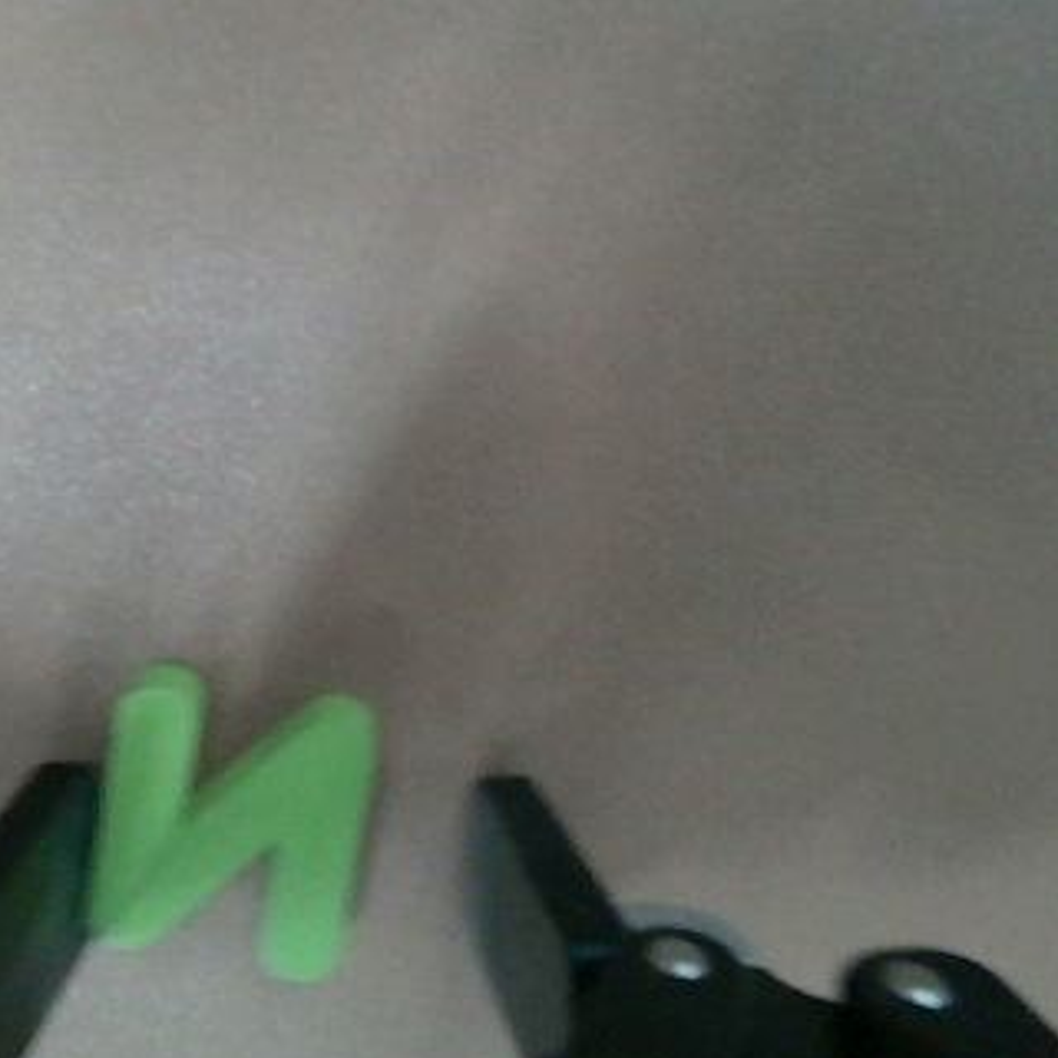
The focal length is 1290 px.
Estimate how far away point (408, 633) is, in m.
0.15
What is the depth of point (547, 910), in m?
0.12
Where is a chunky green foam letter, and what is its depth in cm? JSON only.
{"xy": [285, 801], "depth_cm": 14.6}
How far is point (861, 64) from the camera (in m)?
0.14
